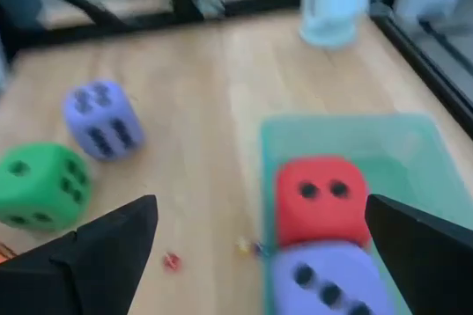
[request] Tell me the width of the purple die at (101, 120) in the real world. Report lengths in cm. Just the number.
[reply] 7.8
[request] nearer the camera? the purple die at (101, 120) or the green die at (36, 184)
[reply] green die
